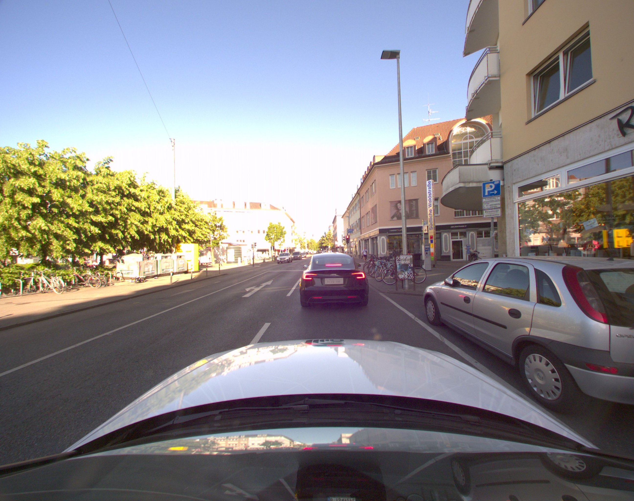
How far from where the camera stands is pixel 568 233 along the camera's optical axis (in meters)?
6.61

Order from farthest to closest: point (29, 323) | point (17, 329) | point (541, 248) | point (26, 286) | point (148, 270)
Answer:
point (148, 270), point (26, 286), point (541, 248), point (29, 323), point (17, 329)

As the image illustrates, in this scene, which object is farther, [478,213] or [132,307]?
[478,213]

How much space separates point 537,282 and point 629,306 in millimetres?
777

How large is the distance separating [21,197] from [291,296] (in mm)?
11894

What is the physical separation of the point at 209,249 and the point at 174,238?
22.7m

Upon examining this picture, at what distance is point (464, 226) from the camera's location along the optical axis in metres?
24.2

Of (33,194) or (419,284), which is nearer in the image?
(419,284)

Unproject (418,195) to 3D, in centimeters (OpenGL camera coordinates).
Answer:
(1057, 577, -2586)

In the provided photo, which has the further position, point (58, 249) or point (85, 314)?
point (58, 249)

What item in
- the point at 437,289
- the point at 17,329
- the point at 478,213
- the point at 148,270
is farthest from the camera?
the point at 478,213

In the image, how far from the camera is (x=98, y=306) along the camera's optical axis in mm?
8117

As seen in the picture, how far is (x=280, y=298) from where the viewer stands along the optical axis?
301 inches

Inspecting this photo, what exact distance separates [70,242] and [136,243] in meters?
5.53

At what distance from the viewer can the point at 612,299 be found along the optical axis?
2.15m

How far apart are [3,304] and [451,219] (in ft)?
98.8

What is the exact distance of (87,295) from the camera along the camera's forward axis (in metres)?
9.87

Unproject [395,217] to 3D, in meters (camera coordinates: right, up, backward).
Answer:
(8.29, 3.55, -26.72)

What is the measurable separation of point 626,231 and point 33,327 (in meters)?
14.2

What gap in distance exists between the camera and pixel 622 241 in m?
5.52

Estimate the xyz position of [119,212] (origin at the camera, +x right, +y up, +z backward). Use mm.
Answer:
(-11652, 2077, -13670)

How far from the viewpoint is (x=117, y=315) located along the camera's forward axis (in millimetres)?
6406

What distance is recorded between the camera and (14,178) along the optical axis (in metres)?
9.82
